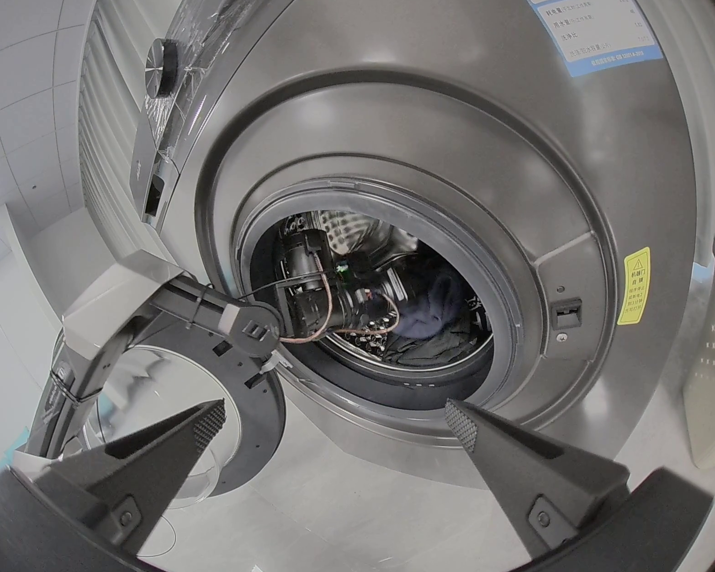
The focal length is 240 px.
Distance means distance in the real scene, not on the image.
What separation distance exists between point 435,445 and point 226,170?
44.4 centimetres

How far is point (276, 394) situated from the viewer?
36.5 cm

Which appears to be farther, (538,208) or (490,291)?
(490,291)

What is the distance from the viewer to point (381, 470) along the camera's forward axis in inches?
20.47

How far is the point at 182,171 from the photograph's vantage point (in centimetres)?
20.3

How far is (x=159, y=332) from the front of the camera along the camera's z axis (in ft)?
0.907

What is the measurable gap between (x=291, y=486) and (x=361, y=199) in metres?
0.803

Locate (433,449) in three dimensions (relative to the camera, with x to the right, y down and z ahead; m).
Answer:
(0.125, 0.255, 0.325)

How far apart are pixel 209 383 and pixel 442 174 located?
399 mm

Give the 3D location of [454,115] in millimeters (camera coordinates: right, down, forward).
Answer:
(53, -88, 104)

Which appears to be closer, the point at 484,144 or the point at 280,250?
the point at 484,144

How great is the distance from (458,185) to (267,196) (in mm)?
154

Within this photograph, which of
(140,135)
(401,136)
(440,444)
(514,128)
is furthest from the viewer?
(440,444)

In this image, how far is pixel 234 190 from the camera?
20.4 cm

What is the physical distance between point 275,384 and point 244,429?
10.2 centimetres

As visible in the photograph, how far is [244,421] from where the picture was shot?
0.343 metres

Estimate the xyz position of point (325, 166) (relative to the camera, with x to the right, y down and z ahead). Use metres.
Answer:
(-0.021, -0.085, 0.155)

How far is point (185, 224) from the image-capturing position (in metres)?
0.266

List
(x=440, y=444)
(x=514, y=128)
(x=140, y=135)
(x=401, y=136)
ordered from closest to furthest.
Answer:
(x=514, y=128)
(x=401, y=136)
(x=140, y=135)
(x=440, y=444)

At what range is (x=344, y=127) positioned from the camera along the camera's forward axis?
0.433ft

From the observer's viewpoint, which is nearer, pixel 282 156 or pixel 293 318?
pixel 282 156

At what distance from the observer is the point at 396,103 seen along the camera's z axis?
11.1cm

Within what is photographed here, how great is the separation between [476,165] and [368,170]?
0.066 meters
